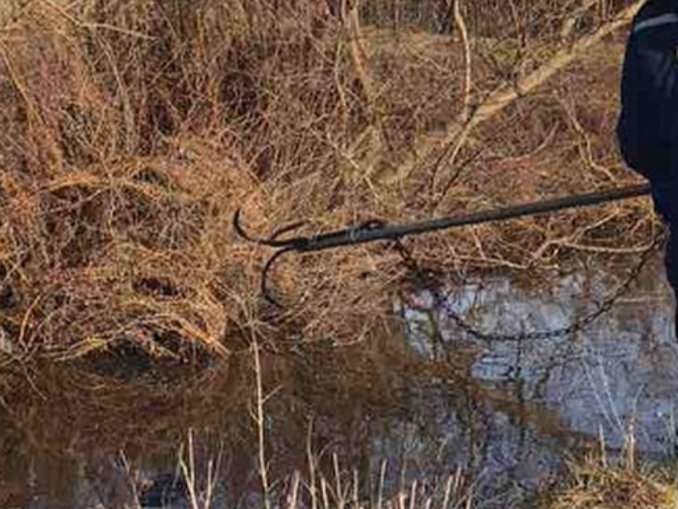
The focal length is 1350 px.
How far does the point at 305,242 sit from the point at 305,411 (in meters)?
2.40

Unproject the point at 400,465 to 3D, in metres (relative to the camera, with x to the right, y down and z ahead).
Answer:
(0.30, 1.03, 6.53)

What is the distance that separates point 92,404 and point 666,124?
4901mm

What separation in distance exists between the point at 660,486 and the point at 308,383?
11.9ft

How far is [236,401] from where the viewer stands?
25.5ft

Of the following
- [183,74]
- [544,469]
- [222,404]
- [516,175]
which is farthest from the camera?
[516,175]

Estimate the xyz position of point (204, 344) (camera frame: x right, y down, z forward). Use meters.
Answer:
(-0.84, 0.57, 8.51)

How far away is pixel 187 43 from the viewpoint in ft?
30.8

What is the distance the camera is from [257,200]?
29.1 feet

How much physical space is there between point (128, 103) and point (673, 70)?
5.62 m

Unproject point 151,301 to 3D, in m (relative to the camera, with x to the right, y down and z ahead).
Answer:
(-1.13, 0.29, 8.28)

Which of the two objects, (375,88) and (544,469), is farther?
(375,88)

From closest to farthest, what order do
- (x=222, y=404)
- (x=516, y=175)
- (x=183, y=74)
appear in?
(x=222, y=404), (x=183, y=74), (x=516, y=175)

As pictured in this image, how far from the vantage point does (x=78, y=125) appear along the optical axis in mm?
8486

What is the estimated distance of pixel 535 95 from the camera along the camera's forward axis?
38.0ft

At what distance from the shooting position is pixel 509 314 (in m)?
9.76

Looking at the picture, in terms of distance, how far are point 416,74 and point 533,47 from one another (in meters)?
1.06

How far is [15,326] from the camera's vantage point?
27.5 feet

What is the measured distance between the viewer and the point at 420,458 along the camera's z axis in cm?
667

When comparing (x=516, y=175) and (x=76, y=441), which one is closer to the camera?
(x=76, y=441)

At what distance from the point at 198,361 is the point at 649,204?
15.6 ft

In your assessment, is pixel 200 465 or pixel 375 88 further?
pixel 375 88

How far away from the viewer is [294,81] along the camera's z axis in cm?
959
